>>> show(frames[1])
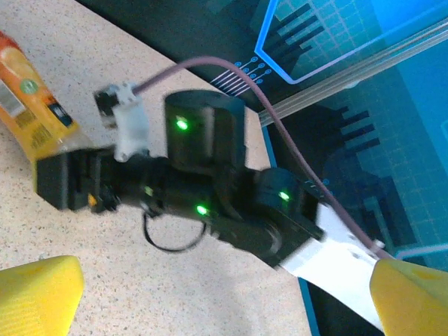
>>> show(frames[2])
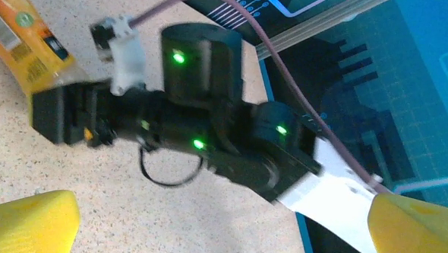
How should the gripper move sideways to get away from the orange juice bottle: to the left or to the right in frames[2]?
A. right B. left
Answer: A. right
